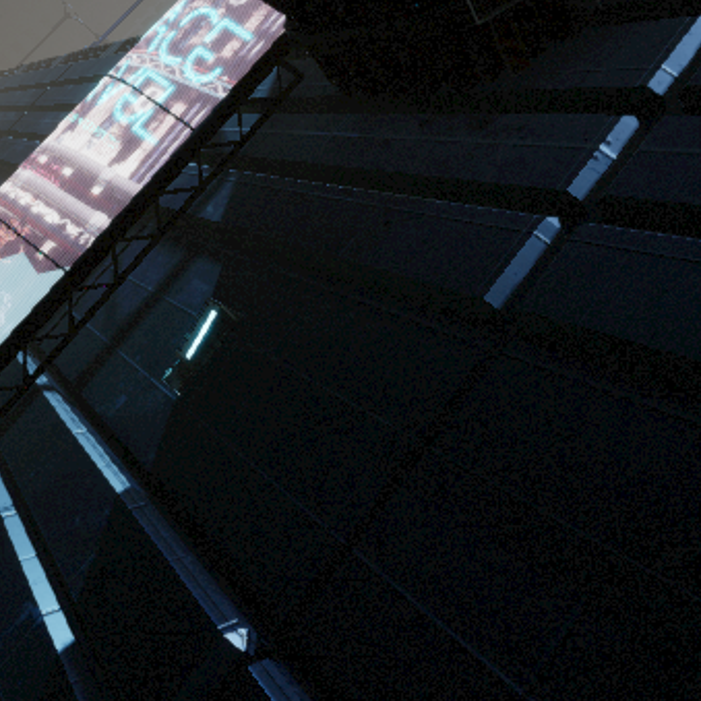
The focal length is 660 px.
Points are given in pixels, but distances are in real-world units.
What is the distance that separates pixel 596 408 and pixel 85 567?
3638mm

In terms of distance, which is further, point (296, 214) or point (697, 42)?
point (296, 214)

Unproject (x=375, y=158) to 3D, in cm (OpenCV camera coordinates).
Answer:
(21, -170, 594)

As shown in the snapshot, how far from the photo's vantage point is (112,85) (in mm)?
13751

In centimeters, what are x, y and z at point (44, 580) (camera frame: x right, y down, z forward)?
(-237, 177, 498)

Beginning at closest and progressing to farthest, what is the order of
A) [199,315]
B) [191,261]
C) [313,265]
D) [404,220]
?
1. [404,220]
2. [313,265]
3. [199,315]
4. [191,261]

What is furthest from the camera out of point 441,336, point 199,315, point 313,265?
point 199,315

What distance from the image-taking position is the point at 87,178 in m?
9.45

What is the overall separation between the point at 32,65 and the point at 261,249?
2637 cm

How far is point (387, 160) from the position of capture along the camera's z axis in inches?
228

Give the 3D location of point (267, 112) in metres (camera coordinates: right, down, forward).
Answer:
(-0.98, -2.77, 7.80)

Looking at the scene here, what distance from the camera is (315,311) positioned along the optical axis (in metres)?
5.41

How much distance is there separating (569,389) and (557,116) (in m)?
2.25

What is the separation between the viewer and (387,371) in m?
4.53

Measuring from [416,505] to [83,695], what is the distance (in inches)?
94.2

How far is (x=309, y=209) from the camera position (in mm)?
6033

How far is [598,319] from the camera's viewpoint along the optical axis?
3581 mm

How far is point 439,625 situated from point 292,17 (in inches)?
222

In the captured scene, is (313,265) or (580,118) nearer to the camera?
(580,118)

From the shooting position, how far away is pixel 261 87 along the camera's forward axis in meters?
8.67

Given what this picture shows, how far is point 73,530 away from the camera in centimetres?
504

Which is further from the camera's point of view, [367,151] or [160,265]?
[160,265]

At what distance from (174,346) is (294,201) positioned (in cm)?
179
